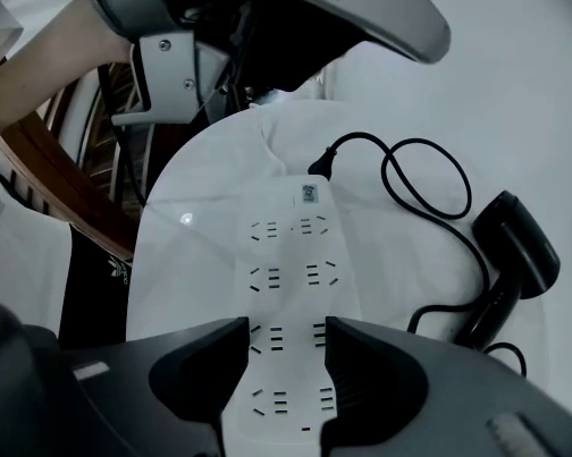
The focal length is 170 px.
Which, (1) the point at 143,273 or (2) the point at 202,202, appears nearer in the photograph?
(1) the point at 143,273

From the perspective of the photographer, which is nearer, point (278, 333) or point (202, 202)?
point (278, 333)

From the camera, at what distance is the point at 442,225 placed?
168 millimetres

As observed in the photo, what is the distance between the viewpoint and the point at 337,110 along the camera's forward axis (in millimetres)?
321

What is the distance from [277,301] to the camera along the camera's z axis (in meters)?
0.109

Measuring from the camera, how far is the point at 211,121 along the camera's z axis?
1072mm

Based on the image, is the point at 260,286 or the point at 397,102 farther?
the point at 397,102

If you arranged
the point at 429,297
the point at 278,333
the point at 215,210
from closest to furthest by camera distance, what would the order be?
the point at 278,333 → the point at 429,297 → the point at 215,210

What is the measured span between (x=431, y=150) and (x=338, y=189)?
9.62 inches

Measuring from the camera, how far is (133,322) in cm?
12.2

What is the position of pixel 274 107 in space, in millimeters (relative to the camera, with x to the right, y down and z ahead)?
(-26, -267, 334)

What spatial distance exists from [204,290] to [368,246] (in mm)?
165

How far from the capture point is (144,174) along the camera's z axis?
670 millimetres

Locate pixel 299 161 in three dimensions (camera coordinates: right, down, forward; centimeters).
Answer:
(1.9, -9.5, 23.5)

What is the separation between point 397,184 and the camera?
209 mm

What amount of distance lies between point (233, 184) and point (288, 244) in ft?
0.408

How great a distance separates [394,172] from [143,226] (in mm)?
344

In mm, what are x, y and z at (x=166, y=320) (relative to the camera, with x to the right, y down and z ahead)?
(-111, 84, 127)

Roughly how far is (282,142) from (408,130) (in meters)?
0.272

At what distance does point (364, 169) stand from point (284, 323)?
0.220m

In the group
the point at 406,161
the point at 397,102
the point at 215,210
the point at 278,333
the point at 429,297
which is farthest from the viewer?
the point at 397,102

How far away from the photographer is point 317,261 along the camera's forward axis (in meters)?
0.119

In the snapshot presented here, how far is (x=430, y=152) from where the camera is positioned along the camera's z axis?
9.96 inches
